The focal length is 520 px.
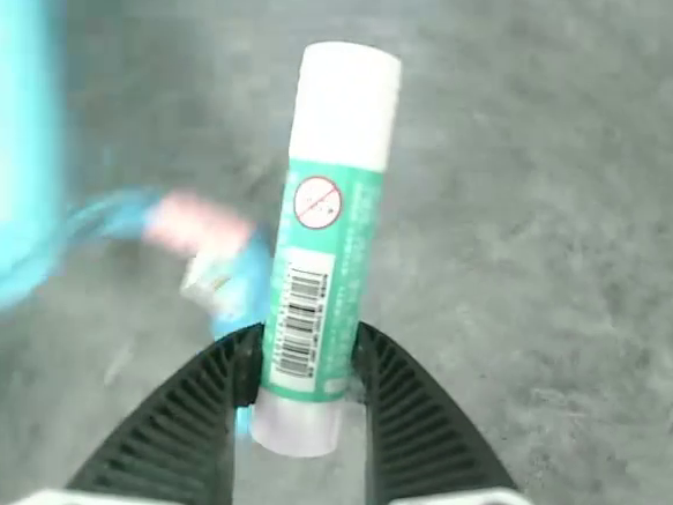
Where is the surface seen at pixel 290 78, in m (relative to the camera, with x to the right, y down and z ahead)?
(-0.017, -0.065, 0.195)

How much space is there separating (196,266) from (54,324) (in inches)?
2.64

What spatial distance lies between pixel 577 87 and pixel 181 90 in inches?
5.82

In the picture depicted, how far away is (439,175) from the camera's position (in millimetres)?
204

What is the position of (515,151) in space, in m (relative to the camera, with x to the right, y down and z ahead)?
(0.069, -0.039, 0.202)

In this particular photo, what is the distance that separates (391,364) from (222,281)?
4.64 inches

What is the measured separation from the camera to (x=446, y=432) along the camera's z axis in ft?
0.31

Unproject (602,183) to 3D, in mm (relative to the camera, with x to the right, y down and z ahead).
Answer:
(104, -27, 205)

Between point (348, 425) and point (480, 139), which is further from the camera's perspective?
point (348, 425)

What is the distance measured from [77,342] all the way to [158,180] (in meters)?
0.08

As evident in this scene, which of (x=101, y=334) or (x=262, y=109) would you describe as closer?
(x=262, y=109)

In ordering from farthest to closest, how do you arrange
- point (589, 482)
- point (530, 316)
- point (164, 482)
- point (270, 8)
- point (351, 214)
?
1. point (589, 482)
2. point (530, 316)
3. point (270, 8)
4. point (351, 214)
5. point (164, 482)

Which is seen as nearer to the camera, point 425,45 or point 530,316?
point 425,45

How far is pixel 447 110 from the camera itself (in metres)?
0.20

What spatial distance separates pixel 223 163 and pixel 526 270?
13.0 centimetres

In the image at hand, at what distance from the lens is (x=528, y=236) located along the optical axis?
21.0cm

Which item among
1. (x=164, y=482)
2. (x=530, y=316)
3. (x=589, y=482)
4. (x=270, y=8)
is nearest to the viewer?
(x=164, y=482)

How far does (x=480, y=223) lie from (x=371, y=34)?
83mm

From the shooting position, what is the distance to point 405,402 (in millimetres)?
102

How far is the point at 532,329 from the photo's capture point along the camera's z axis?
0.22 meters

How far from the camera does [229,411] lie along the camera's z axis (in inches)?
3.99

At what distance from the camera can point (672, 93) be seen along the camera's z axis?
0.644 ft

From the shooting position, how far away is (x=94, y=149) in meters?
0.20
